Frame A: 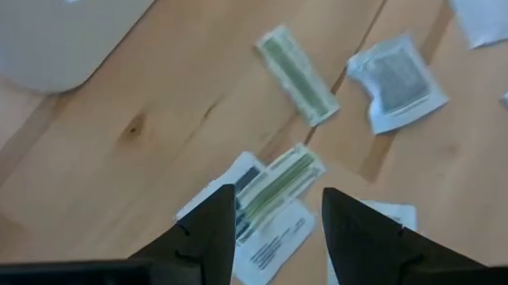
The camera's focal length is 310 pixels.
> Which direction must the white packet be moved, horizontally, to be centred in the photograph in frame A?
left
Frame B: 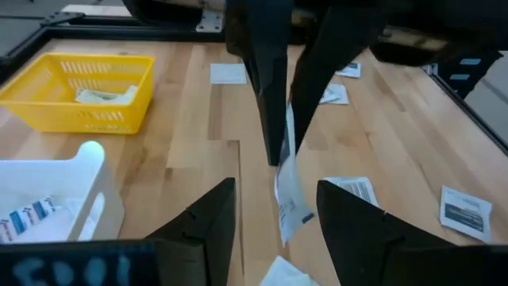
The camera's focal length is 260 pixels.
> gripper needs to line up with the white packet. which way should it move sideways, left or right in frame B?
right
